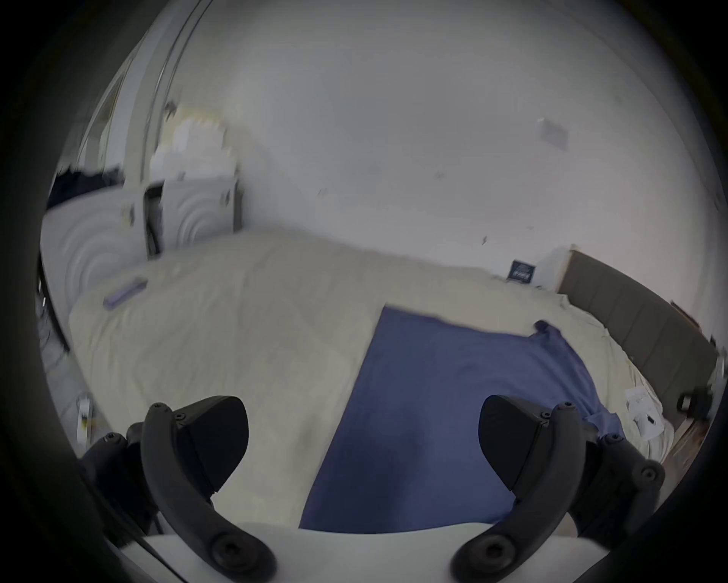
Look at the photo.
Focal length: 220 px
Depth ordering question: the surface at column 277, row 404 in front of the surface at column 475, row 391 relative to the camera? True or false? true
is the surface at column 526, row 318 closer than 1 m to the camera
True or false? true
Tell me how far into the scene the surface at column 543, row 256 sits, measured from the camera. 1.014 m
How far from the camera would you say the surface at column 291, row 220 is? 1.275 m
Now find how far the surface at column 277, row 404 is from the surface at column 298, row 152. 1.330 m
